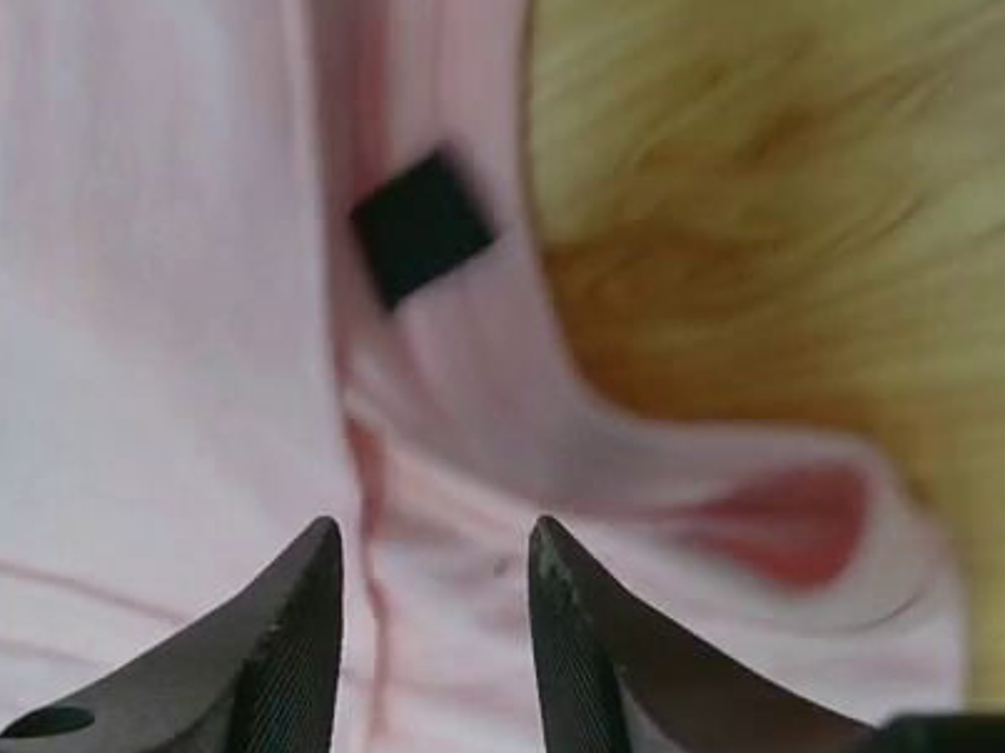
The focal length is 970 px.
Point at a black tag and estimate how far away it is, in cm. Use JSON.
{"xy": [422, 228], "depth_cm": 14.6}
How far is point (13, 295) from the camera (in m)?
0.201
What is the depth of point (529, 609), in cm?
17.0
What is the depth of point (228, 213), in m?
0.180
